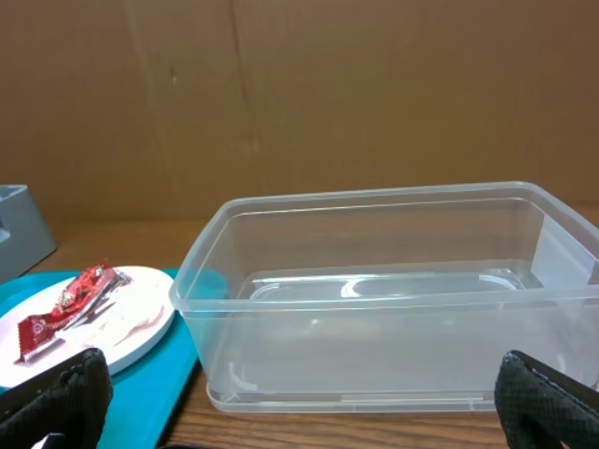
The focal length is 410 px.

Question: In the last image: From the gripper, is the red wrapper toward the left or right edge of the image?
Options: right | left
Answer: left

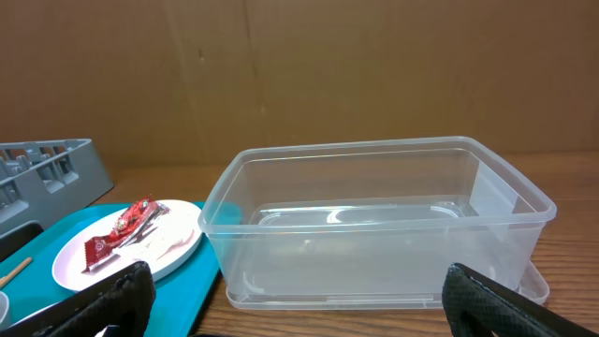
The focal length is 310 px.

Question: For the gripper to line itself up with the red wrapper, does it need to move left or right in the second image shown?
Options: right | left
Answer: left

